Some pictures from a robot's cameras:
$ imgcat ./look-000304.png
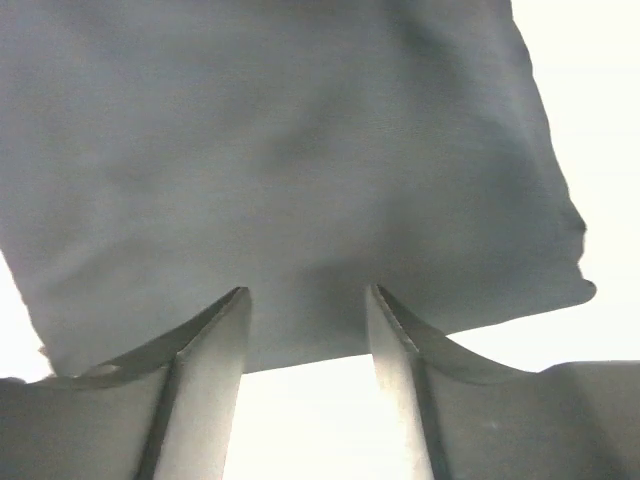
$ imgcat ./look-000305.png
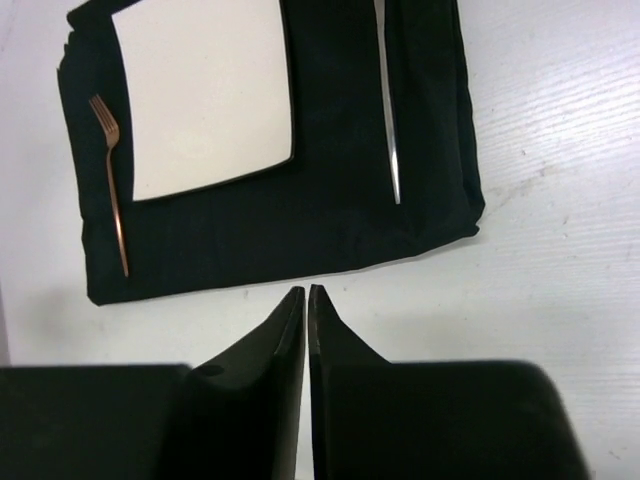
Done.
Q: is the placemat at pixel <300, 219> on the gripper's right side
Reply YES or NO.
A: NO
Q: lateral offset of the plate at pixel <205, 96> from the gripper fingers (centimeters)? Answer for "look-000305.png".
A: With respect to the gripper tips, the lateral displacement of the plate at pixel <205, 96> is 10.5 cm left.
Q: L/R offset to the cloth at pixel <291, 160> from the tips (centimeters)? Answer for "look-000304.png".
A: Seen from the wrist camera, the cloth at pixel <291, 160> is offset from the fingertips by 1.0 cm left.
